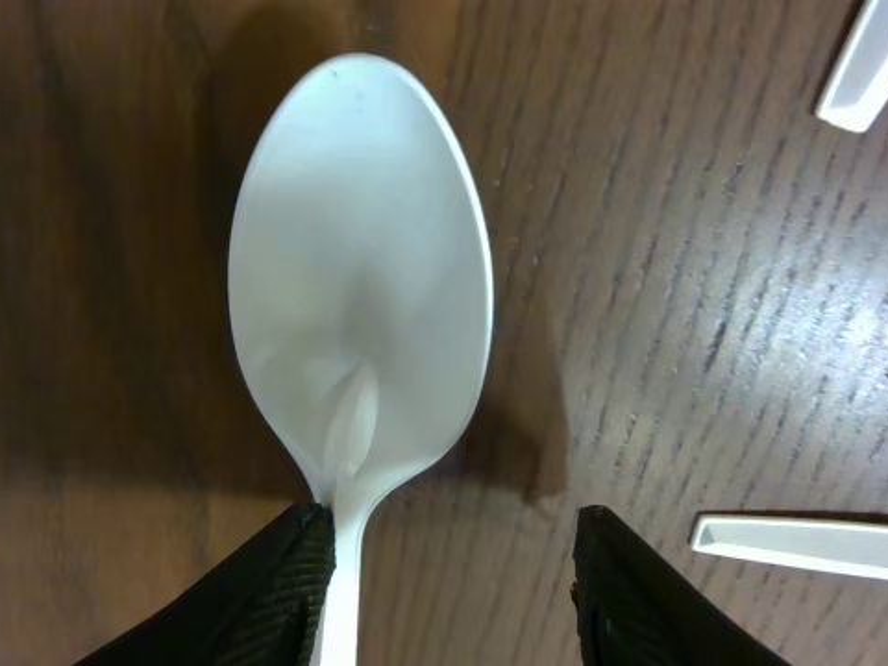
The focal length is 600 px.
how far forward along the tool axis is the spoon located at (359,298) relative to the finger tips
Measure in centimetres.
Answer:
1.1 cm
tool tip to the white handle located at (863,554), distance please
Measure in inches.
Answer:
3.0 in
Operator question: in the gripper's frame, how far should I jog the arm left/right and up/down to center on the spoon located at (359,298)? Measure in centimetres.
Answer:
Left: 1.3 cm, up: 3.9 cm
